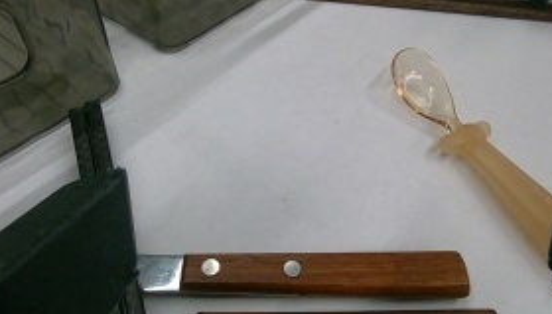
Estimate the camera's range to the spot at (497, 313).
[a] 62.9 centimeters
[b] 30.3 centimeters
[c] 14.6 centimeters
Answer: c
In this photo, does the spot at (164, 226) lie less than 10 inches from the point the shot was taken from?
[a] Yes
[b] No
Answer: a
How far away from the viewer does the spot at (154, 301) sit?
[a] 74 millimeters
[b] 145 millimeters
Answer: b
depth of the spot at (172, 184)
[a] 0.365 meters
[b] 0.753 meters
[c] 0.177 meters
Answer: c
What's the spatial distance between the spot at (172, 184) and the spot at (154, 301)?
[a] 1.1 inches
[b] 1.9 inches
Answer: b
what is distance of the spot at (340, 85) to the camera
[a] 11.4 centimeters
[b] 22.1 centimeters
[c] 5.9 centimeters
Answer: b
